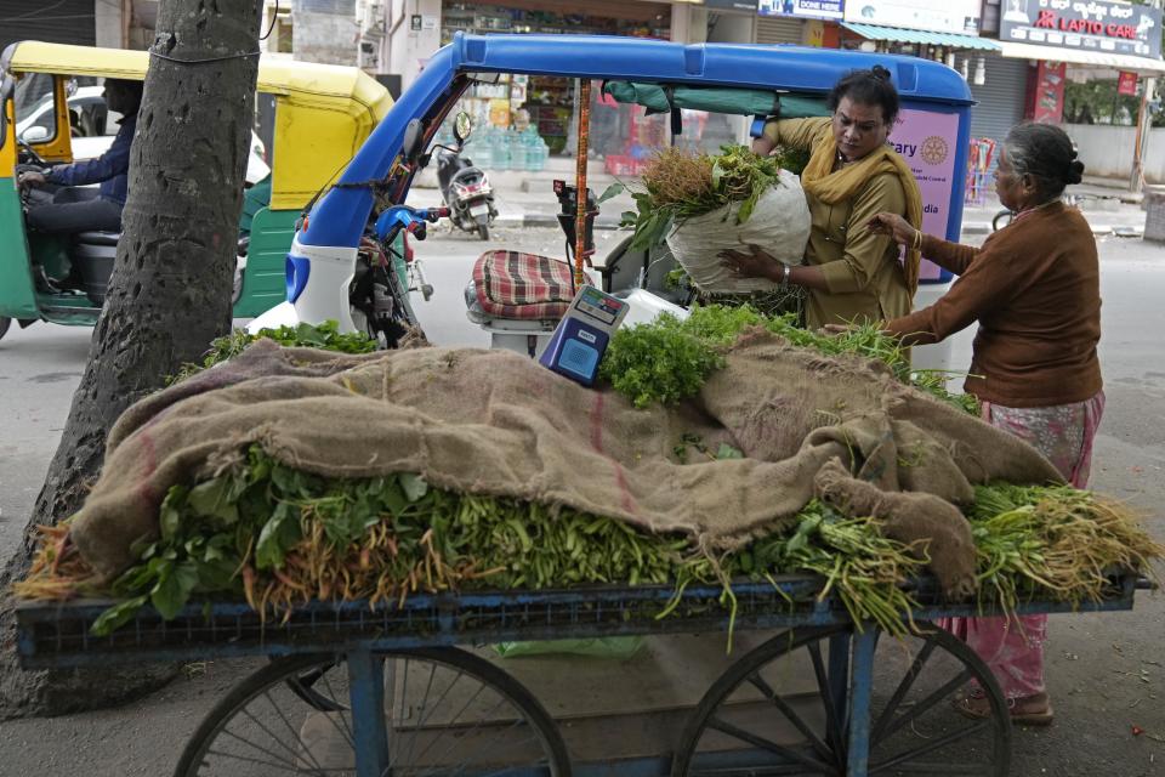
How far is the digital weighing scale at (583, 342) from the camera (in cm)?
295.3
